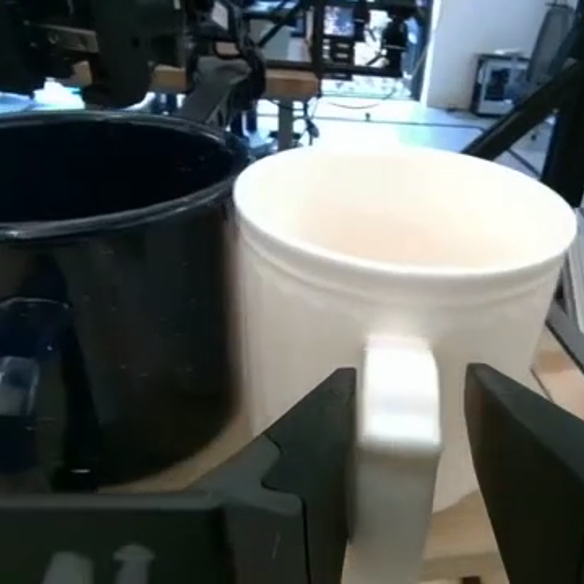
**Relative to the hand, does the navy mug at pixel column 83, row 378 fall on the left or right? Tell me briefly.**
The navy mug at pixel column 83, row 378? left.

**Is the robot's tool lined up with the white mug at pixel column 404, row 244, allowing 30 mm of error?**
yep

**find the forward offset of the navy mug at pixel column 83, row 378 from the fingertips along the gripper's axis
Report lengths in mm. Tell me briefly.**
18 mm.

